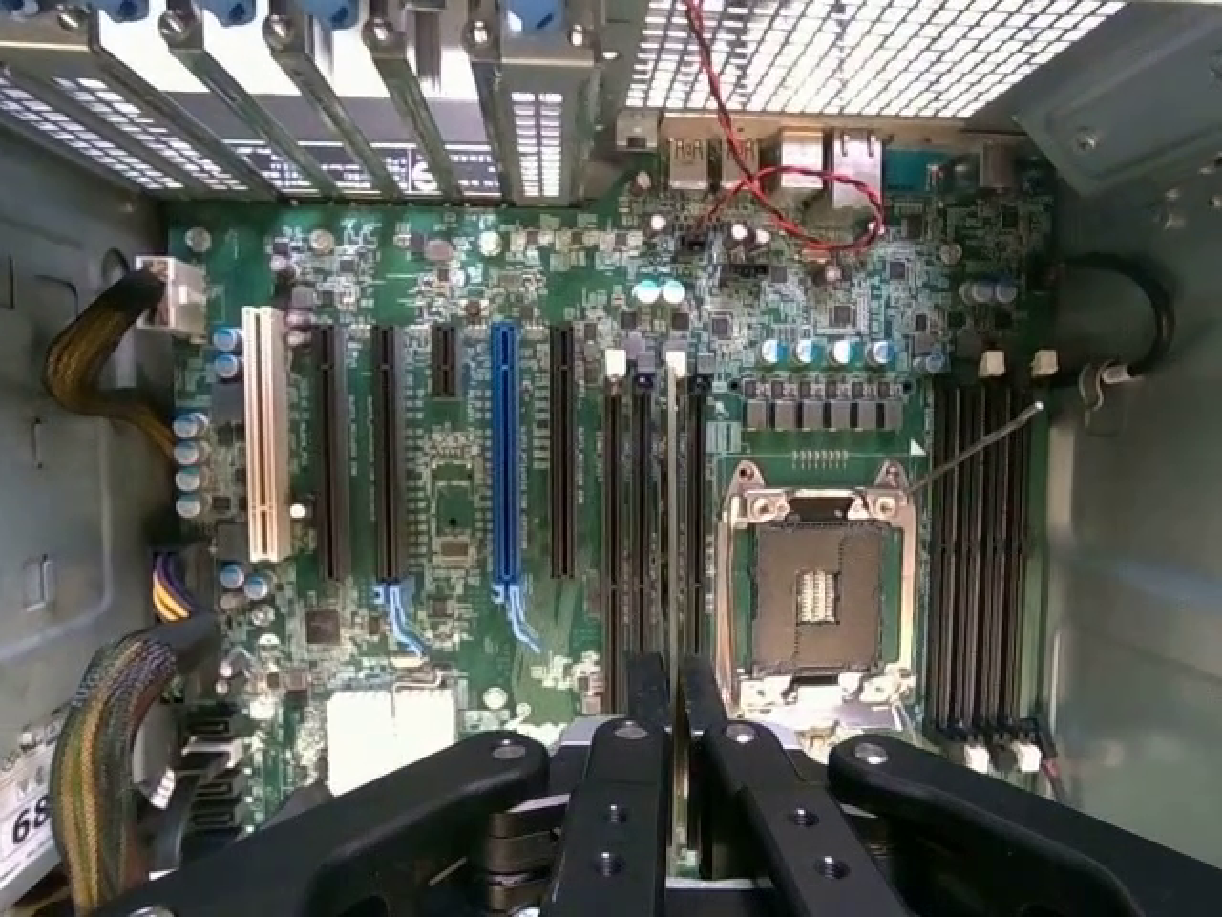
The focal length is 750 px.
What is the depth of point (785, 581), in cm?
28.5
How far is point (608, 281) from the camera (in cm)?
27.4
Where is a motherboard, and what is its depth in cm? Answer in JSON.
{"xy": [499, 453], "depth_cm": 26.5}
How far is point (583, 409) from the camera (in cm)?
27.6
